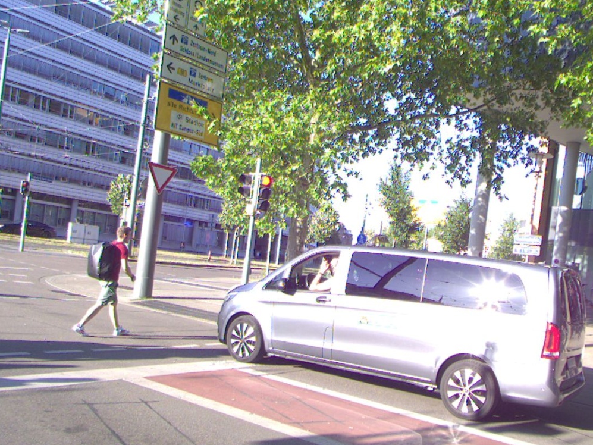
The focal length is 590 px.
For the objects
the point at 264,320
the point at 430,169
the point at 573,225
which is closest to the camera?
the point at 264,320

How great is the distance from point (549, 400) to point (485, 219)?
25.4 metres

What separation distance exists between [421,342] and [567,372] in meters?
1.69

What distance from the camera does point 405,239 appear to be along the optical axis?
37.2 meters

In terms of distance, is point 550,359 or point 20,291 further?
point 20,291

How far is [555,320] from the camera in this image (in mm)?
6067

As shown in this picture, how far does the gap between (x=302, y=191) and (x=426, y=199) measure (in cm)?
3523

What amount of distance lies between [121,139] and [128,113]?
3.05 meters

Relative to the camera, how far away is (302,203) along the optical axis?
18.1 m

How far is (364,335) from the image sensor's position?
7.33m

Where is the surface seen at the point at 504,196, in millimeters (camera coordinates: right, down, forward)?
(7207, -891, 19867)

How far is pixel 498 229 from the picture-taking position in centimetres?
5273

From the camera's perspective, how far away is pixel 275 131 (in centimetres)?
1433

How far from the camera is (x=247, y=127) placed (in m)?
16.1

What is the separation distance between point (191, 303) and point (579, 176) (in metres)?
33.2

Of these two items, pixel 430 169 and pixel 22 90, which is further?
pixel 22 90

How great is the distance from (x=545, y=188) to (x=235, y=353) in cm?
3515

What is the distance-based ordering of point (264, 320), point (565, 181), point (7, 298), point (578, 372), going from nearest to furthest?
point (578, 372)
point (264, 320)
point (7, 298)
point (565, 181)

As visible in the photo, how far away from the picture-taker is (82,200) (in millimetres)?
67883

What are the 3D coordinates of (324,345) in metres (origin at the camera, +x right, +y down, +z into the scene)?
(0.38, 1.57, 7.70)

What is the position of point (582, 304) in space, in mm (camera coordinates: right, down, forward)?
(3533, 969, 6892)

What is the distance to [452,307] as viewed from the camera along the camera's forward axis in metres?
6.83
